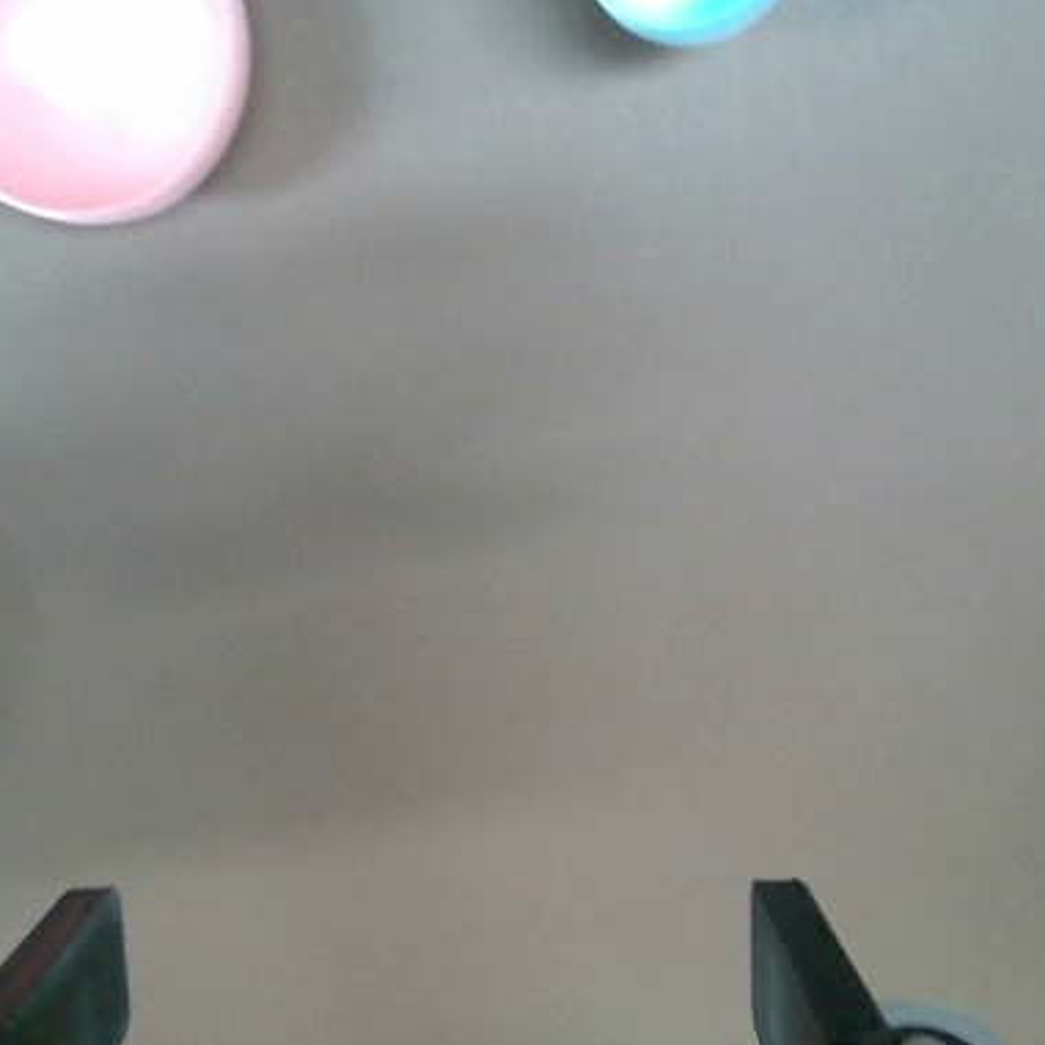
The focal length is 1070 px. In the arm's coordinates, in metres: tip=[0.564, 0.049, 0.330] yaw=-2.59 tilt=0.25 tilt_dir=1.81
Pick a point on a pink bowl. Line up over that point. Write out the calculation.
Pink bowl: at (56, 28)
Spot straight below the gripper: (538, 382)
Gap right in the image ~ -0.193 m
Gap up in the image ~ 0.147 m
Image right, in the arm's axes = (cos(yaw), sin(yaw)) = (cos(-2.59), sin(-2.59)) = (-0.852, -0.524)
Image up, in the arm's axes = (-sin(yaw), cos(yaw)) = (0.524, -0.852)
Move = gap right * image right + gap up * image up = -0.193 * (-0.852, -0.524) + 0.147 * (0.524, -0.852) = (0.241, -0.024) m
New position = tip + move = (0.564, 0.049) + (0.241, -0.024) = (0.805, 0.025) m
Distance to move = sqrt(0.241**2 + (-0.024)**2) = 0.242 m
Lined up before the move (within 0.02 m)? 0.242 >= 0.02, so no
